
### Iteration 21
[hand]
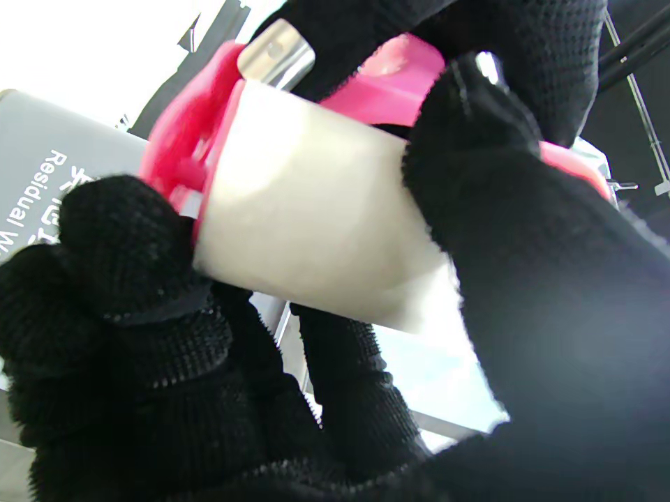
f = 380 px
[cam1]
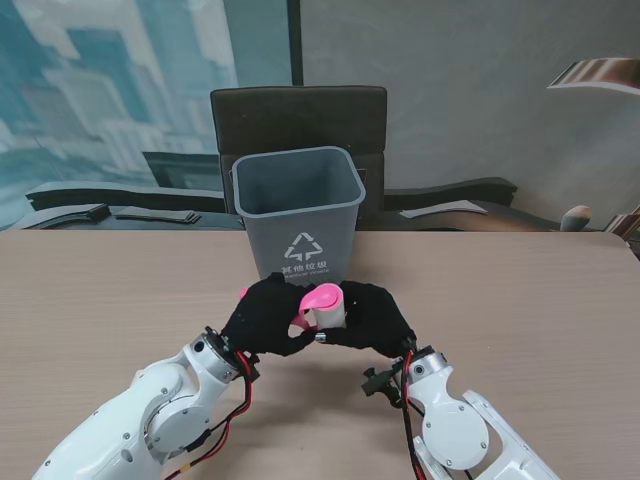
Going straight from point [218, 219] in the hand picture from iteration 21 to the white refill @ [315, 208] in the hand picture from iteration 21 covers 2.0 centimetres.
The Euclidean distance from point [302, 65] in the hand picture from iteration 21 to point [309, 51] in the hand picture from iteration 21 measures 0.3 centimetres.

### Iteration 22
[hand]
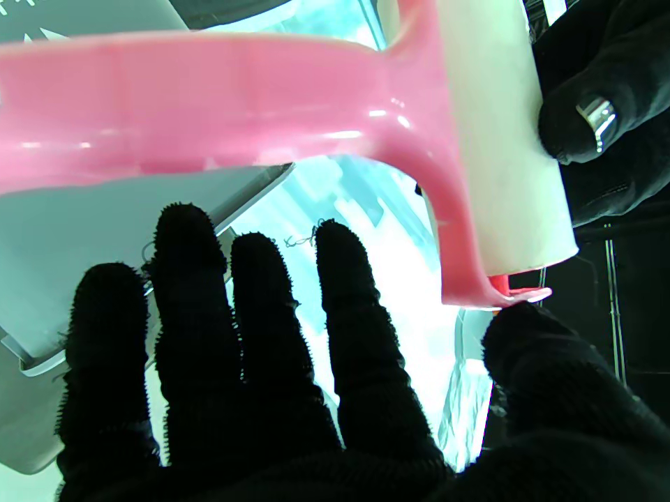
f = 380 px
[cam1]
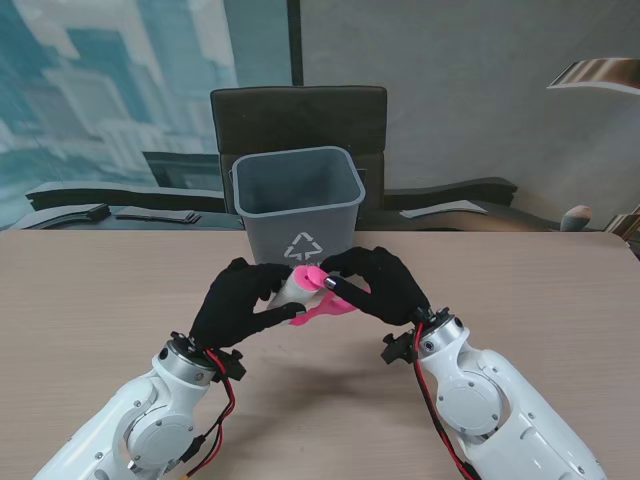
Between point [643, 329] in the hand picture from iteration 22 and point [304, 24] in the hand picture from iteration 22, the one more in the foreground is point [304, 24] in the hand picture from iteration 22.
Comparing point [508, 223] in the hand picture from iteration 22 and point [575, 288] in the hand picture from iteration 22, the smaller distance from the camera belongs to point [508, 223] in the hand picture from iteration 22.
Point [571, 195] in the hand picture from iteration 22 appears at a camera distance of 15.8 centimetres.
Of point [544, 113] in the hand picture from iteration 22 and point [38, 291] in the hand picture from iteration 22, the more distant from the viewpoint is point [38, 291] in the hand picture from iteration 22.
